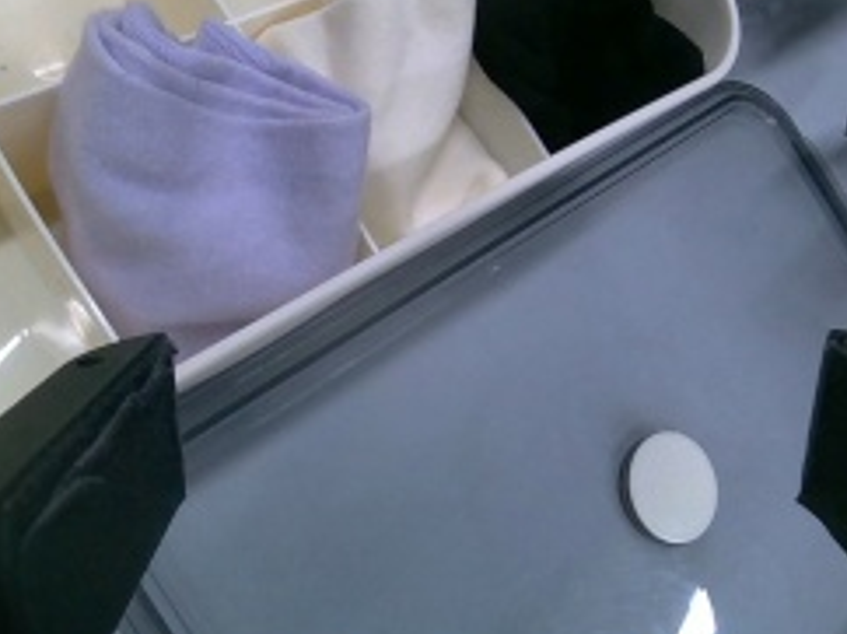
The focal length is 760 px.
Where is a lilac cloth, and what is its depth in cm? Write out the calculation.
Location: (211, 138)
Opposite edges: (49, 151), (354, 228)
Apparent span = sqrt((354 - 49)^2 + (228 - 151)^2) = 315 px
Physical span: about 6.0 cm
Distance = focal length * physical span / apparent span = 760 * 6.0 / 315 = 14.5 cm
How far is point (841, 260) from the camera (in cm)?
30.8
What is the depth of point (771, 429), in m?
0.273
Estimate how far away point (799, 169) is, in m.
0.310
